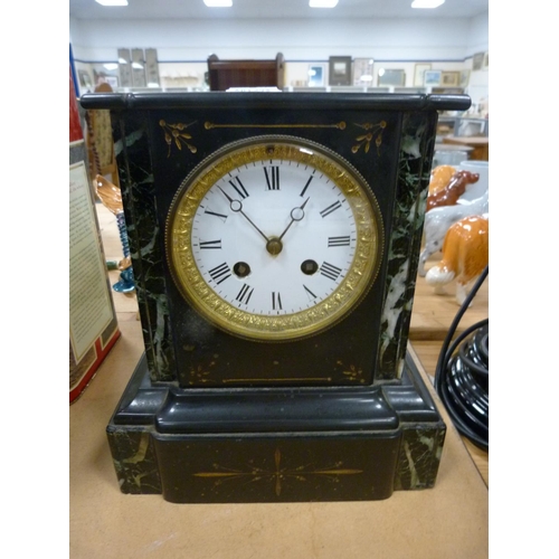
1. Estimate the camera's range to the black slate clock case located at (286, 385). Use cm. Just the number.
40.2
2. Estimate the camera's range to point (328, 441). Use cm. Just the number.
38.6
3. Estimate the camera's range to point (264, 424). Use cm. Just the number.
38.5
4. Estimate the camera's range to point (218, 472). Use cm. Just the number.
39.4
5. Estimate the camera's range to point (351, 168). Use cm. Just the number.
35.6
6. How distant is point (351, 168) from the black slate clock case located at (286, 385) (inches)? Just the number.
5.8
